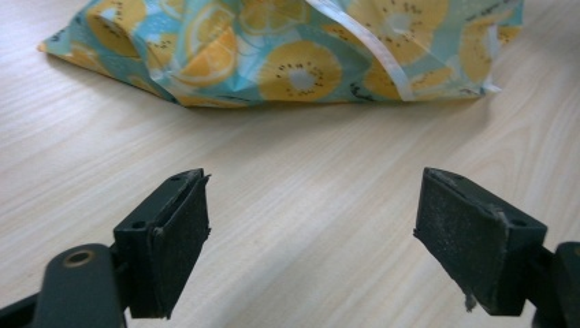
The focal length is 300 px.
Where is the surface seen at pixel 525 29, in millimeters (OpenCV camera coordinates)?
(258, -148, 323)

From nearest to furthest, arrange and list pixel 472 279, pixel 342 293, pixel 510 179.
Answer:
pixel 472 279 → pixel 342 293 → pixel 510 179

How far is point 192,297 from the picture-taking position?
131 mm

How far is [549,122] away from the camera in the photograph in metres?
0.231

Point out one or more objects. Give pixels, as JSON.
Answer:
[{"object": "white handle strip", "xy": [370, 47]}]

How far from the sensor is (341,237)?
0.157m

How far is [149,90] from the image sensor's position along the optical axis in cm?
20.3

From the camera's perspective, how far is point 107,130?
0.181 metres

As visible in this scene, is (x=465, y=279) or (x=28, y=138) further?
(x=28, y=138)

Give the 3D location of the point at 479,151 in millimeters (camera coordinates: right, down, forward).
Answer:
(132, -9, 205)

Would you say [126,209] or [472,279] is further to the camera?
[126,209]

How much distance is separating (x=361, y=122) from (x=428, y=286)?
113 millimetres

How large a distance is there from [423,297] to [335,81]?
0.446 ft

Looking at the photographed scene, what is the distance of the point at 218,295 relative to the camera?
0.435 feet

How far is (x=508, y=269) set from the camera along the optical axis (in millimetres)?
65

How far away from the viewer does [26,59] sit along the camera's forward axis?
0.211 meters

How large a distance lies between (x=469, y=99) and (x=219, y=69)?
0.648 feet

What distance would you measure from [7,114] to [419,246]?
253 millimetres
